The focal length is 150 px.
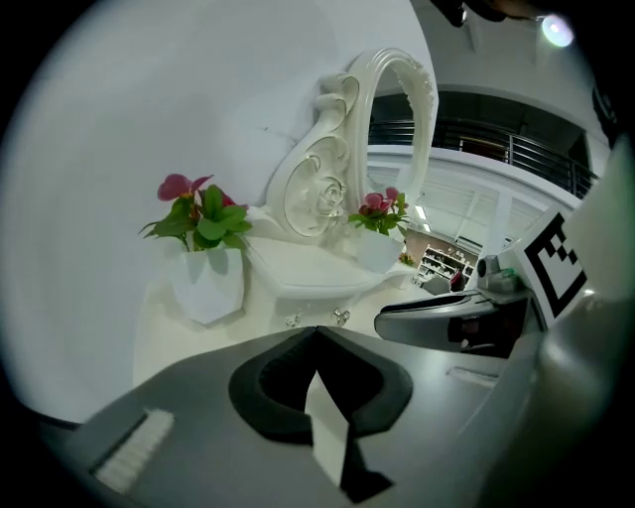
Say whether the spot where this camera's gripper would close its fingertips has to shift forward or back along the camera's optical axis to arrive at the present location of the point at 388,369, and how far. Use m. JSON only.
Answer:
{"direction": "back", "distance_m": 0.061}

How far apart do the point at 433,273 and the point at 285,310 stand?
6.968m

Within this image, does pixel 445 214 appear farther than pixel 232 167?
Yes

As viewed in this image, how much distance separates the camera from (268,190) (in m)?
0.206

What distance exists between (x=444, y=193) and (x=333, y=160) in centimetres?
379.9

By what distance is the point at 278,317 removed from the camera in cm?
13.5

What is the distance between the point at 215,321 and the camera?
5.56 inches

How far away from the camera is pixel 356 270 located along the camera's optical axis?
22.3 centimetres

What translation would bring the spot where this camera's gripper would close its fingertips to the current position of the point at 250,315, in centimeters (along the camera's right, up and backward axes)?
(-8.7, -1.9, -5.0)

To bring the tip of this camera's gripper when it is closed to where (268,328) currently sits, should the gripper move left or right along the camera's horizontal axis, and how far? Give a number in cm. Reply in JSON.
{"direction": "left", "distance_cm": 5.8}

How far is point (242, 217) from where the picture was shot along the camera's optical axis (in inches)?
4.65

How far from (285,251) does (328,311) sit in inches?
3.61

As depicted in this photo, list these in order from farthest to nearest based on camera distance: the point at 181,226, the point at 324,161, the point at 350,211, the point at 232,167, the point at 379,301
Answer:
the point at 379,301 → the point at 350,211 → the point at 324,161 → the point at 232,167 → the point at 181,226

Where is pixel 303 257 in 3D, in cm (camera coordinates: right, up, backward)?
(-1.9, -0.5, -19.6)

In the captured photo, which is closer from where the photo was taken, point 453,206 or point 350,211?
point 350,211

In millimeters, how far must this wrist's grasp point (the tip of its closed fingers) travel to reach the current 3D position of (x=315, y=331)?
15

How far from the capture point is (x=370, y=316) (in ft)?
0.942

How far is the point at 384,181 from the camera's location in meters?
3.369

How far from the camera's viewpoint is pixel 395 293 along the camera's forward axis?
1.557ft

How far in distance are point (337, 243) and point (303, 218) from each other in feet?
0.385

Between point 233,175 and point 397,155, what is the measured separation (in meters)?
3.332

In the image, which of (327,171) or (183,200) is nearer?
(183,200)

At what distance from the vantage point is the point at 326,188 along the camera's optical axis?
0.735 ft

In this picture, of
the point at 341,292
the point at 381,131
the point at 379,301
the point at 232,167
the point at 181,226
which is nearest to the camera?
the point at 181,226

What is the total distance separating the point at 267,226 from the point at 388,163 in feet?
10.886

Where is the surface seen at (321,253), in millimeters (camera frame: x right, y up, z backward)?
(7, 0, -251)

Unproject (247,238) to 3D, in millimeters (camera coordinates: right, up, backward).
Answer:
(-89, 19, -179)
